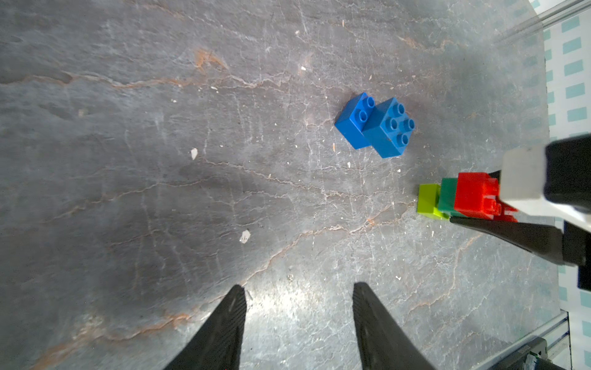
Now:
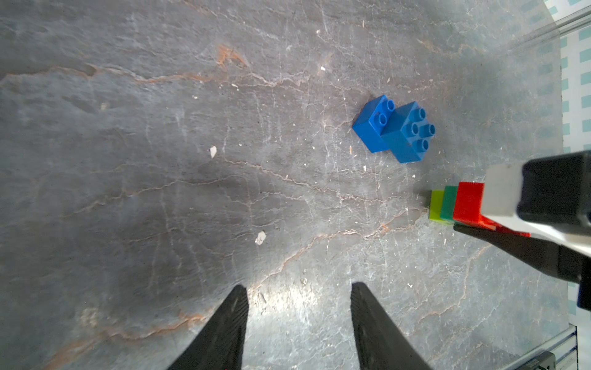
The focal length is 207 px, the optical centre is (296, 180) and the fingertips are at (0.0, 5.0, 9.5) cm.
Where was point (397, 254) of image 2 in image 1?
[385, 248]
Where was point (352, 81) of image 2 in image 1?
[334, 80]
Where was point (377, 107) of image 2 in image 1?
[357, 104]
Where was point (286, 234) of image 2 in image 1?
[271, 231]
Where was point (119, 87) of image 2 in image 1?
[96, 94]
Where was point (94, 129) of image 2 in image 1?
[72, 136]
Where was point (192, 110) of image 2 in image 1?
[171, 113]
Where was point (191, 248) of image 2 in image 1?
[175, 249]
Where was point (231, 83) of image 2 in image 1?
[211, 85]
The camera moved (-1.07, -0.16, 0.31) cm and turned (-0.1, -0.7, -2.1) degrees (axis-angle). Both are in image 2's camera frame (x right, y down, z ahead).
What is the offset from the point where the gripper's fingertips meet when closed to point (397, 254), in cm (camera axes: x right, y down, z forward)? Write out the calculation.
In image 1: (385, 248)
Lens distortion: small
Without the rotation = (385, 248) rotated by (0.1, 0.7, 2.1) degrees = (385, 251)
Shift in x = 385 − 397 = -12 px
Pixels from centre = 385 − 296 = 89 px
Depth = (focal length × move right − pixels from centre × move ahead) / shift = (207 × (-1.07) − 89 × 0.31) / (-12) = (-221.49 − 27.59) / (-12) = -249.08 / (-12) = 20.8 cm
Right of the camera ≈ 10.2 cm
Down from the camera ≈ 7.0 cm
Offset = (right, down, depth) − fingertips = (10.2, 7.0, 20.8) − (0.0, 5.0, 9.5) = (10.2, 2.0, 11.3) cm
Between the fingers? no
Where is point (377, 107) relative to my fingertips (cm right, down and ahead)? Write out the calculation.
In image 1: (357, 104)
Lens distortion: small
Without the rotation = (357, 104) rotated by (0.1, 0.7, 2.1) degrees = (363, 106)
Shift in x = 363 − 377 = -14 px
Pixels from centre = 363 − 296 = 67 px
Depth = (focal length × move right − pixels from centre × move ahead) / shift = (207 × (-1.07) − 67 × 0.31) / (-14) = (-221.49 − 20.77) / (-14) = -242.26 / (-14) = 17.3 cm
Right of the camera ≈ 6.8 cm
Down from the camera ≈ -5.7 cm
Offset = (right, down, depth) − fingertips = (6.8, -5.7, 17.3) − (0.0, 5.0, 9.5) = (6.8, -10.7, 7.8) cm
Between the fingers? no
